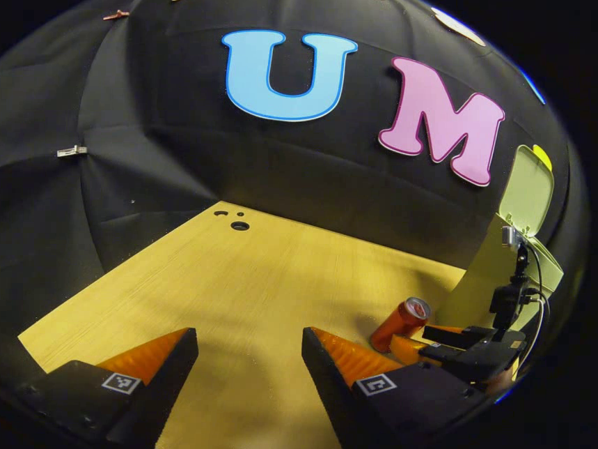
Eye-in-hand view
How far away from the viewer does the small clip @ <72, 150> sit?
Approx. 35.9 cm
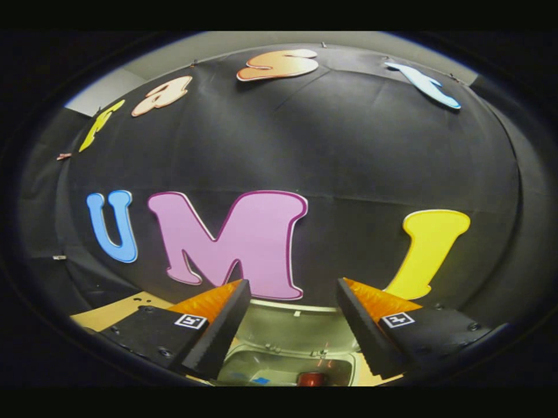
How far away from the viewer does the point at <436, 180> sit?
Approx. 24.8 cm
